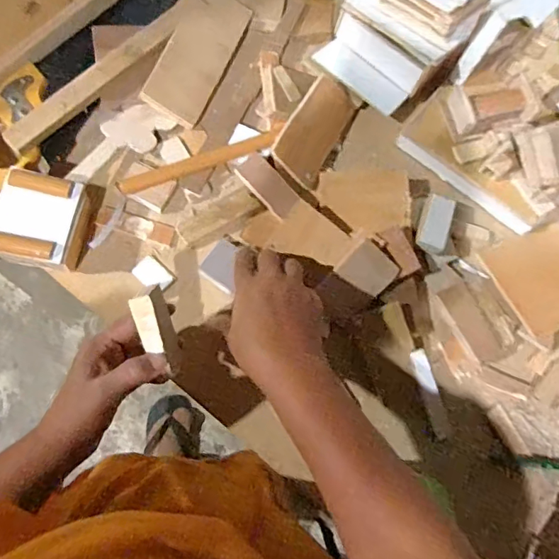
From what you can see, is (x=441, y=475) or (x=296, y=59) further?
(x=296, y=59)

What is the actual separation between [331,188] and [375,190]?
48 mm

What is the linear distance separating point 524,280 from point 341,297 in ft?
0.664

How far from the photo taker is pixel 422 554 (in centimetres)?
32.5

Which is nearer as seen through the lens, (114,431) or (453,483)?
(453,483)

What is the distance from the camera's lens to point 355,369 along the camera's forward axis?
51.8cm

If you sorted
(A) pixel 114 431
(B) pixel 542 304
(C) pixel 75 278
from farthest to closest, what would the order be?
1. (A) pixel 114 431
2. (B) pixel 542 304
3. (C) pixel 75 278

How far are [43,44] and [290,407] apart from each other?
497mm

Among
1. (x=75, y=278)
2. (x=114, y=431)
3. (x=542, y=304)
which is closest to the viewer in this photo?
(x=75, y=278)

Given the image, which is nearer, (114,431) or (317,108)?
(317,108)

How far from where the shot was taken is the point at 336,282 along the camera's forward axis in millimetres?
512

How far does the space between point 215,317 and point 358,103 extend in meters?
0.313

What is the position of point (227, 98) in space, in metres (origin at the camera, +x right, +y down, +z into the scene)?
(-0.065, -0.221, 0.572)

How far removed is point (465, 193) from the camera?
0.579m

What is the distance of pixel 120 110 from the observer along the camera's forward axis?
0.542m

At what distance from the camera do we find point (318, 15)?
594 millimetres

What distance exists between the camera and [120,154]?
0.542 metres

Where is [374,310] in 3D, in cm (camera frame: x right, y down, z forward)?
(9.2, 2.8, 51.7)

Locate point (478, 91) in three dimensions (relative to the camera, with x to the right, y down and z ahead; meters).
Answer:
(0.237, -0.230, 0.614)

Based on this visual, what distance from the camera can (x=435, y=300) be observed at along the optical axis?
0.537 meters

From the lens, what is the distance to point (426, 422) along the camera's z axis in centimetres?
50.8

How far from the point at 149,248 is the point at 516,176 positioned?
410mm

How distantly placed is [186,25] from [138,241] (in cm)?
26.6
